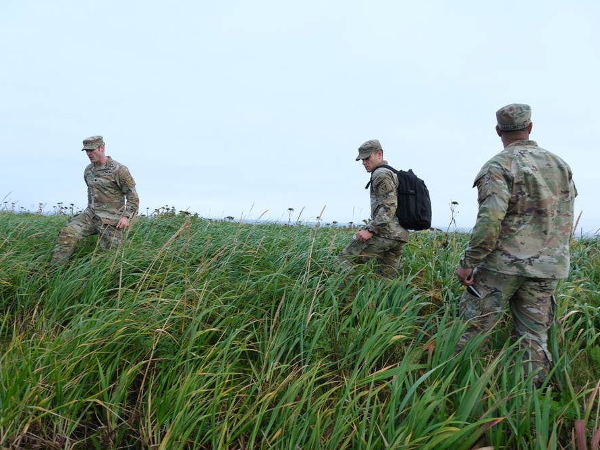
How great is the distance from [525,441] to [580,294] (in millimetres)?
2524

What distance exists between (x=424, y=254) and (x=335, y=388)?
129 inches

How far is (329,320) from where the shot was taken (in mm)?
3029

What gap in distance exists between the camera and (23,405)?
2.08m

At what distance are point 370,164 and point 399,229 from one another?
2.78 feet

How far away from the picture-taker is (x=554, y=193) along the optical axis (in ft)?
9.11

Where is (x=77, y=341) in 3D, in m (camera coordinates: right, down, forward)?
(-1.48, 0.77, 2.55)

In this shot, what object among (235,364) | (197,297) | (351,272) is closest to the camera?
(235,364)

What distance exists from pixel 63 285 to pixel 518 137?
4.19m

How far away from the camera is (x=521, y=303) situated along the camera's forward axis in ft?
9.44

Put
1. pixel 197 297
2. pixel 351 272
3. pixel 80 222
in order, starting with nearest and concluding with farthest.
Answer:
pixel 197 297 → pixel 351 272 → pixel 80 222

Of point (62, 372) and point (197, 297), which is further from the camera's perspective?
point (197, 297)

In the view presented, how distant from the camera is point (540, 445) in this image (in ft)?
6.35

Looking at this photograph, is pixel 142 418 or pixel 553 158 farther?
pixel 553 158

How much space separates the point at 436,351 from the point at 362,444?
937 mm

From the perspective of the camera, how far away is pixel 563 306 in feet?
10.9

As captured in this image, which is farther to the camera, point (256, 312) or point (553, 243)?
point (256, 312)

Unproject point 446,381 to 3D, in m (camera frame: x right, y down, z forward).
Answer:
(0.92, 0.98, 2.36)

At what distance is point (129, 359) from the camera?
269cm

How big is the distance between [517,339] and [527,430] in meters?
0.96

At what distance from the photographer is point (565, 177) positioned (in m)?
2.81

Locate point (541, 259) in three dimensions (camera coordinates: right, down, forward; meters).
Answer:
(1.76, 0.25, 2.75)

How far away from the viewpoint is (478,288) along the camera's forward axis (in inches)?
117
